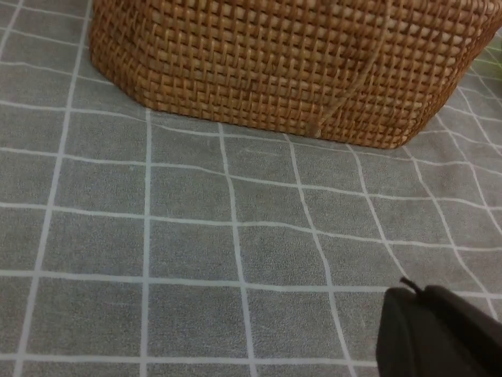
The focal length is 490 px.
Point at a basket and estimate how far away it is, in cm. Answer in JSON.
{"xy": [287, 64], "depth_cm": 29.8}
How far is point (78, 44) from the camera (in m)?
0.36
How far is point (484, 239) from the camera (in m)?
0.33
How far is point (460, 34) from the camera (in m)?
0.29
